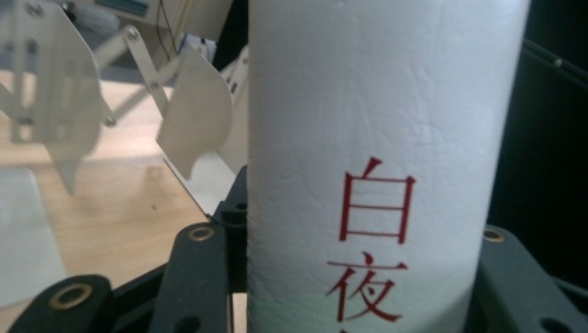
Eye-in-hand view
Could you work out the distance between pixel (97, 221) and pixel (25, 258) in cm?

Roughly 5.9 cm in a straight line.

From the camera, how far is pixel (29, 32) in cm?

Around 22.1 cm.

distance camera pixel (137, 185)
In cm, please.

33.7 cm from the camera.

